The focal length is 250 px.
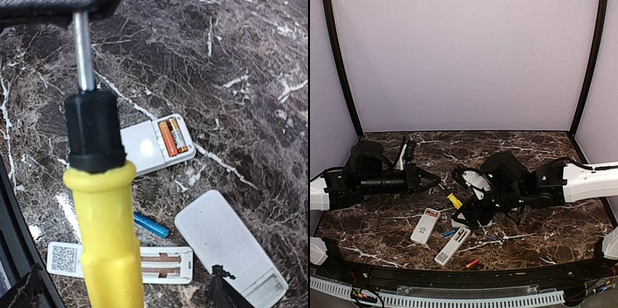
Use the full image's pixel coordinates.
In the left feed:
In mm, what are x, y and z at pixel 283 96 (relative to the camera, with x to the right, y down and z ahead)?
(165, -72, 284)

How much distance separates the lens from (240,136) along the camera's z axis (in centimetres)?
27.3

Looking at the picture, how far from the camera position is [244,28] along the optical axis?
1.097ft

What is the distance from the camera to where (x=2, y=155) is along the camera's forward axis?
1.022 feet

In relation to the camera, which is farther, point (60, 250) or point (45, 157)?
point (45, 157)

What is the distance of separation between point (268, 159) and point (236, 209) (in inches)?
2.62

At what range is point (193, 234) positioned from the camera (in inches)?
8.84

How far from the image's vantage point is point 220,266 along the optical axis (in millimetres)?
209

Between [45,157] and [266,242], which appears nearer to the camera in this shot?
[266,242]

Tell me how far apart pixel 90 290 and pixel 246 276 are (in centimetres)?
18.5

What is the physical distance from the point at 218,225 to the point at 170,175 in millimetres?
76

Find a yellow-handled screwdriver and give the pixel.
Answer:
(107, 241)

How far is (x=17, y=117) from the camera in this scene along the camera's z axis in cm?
33.2

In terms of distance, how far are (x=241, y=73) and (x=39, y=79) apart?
11.81 inches

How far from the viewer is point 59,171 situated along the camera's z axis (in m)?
0.29

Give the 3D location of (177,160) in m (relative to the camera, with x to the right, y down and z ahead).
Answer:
(0.025, 0.007, 0.263)

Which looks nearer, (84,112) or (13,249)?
(84,112)

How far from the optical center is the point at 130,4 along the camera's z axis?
0.39 m
